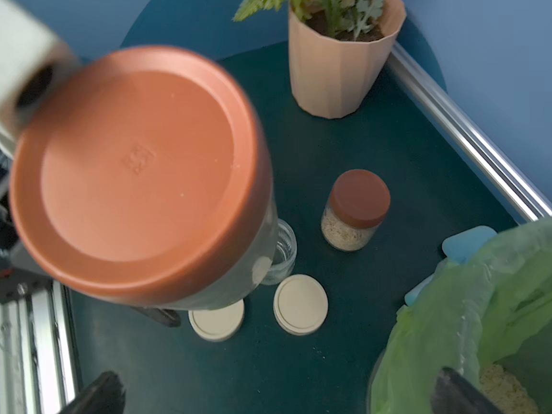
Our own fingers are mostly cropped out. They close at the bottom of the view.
| end effector line-up move for the rust-red jar lid at (139, 172) | 0.038 m left and 0.055 m up |
| the rust-red jar lid at (139, 172) camera range | 0.091 m |
